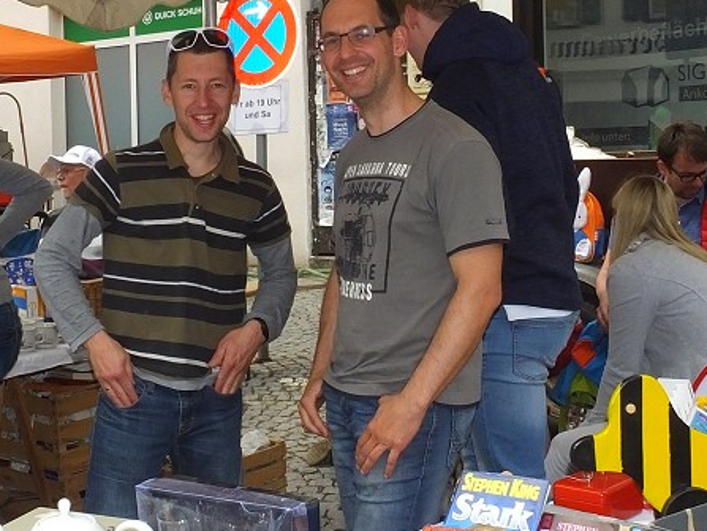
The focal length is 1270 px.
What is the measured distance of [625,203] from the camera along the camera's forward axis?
3850 millimetres

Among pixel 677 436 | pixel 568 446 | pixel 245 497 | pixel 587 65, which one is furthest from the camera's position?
pixel 587 65

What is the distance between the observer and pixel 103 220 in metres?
3.20

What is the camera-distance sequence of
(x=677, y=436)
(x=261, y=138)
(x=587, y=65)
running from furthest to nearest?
(x=587, y=65), (x=261, y=138), (x=677, y=436)

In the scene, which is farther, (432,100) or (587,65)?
(587,65)

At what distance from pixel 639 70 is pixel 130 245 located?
701cm

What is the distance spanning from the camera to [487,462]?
3304mm

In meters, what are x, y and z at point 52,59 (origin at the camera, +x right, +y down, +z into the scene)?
(-2.08, -1.43, 8.59)

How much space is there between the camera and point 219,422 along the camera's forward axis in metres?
3.31

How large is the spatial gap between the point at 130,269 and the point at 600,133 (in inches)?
280

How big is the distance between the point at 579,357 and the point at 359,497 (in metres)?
1.87

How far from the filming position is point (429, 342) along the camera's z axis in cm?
287

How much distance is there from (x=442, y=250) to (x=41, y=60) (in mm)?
6224

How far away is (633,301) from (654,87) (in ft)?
19.8

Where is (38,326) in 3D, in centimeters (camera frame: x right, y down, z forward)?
(-125, 24, 495)

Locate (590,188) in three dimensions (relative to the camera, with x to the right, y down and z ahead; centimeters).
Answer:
(111, -37, 617)

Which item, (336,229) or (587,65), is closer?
(336,229)

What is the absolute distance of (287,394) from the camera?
7100 millimetres

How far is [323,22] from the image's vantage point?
113 inches

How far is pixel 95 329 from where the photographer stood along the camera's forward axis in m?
3.14

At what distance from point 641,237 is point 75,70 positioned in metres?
5.84

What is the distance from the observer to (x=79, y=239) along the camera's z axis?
3.23 m
